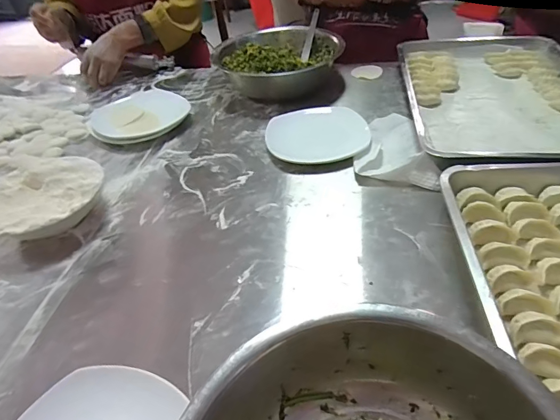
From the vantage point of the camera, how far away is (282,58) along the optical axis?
0.82 m

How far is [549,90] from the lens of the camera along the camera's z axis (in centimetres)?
75.6

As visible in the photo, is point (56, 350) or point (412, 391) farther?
point (56, 350)

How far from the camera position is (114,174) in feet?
2.32

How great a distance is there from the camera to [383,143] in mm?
678

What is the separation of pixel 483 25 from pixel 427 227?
121.7 cm

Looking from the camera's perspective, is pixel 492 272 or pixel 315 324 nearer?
pixel 315 324

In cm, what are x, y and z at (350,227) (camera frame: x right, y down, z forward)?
(9.9, 2.4, 54.4)

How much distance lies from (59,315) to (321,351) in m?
0.32

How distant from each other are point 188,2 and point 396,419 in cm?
106.9

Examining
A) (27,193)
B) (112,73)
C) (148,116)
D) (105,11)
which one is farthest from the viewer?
(105,11)

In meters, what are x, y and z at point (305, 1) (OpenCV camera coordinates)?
(0.070, -0.566, 1.066)

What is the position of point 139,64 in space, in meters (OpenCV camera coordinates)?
(-0.358, -0.373, 1.037)

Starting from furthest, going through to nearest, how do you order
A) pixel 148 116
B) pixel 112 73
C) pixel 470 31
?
pixel 470 31 > pixel 112 73 > pixel 148 116

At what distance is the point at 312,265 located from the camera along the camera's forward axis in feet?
1.63

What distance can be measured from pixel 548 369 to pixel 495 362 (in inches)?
3.98

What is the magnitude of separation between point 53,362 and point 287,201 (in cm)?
34.7

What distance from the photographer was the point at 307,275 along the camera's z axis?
19.01 inches

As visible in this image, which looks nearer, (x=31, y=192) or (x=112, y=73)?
(x=31, y=192)

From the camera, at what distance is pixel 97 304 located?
492 millimetres

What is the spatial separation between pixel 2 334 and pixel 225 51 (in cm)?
69.5

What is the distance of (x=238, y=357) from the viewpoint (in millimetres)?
327

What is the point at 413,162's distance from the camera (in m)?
0.58
